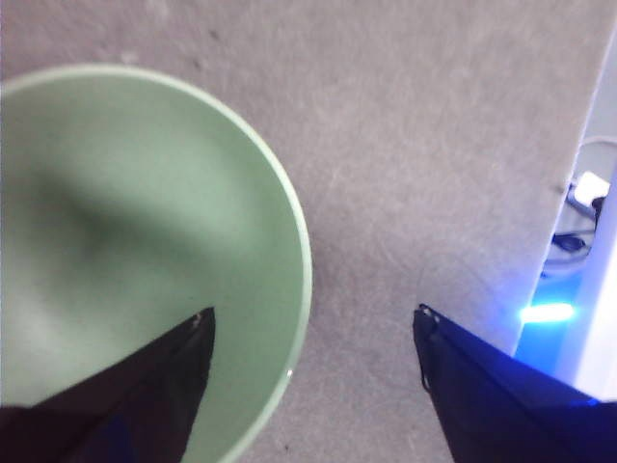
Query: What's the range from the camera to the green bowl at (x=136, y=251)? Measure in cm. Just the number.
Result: 24
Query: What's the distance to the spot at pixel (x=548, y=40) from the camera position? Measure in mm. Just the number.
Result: 311
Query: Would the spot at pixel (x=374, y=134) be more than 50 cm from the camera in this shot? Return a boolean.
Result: False
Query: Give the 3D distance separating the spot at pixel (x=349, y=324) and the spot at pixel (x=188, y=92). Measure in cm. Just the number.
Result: 16
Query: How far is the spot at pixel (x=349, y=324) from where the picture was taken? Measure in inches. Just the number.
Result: 10
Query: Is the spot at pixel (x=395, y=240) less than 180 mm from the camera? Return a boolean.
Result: False
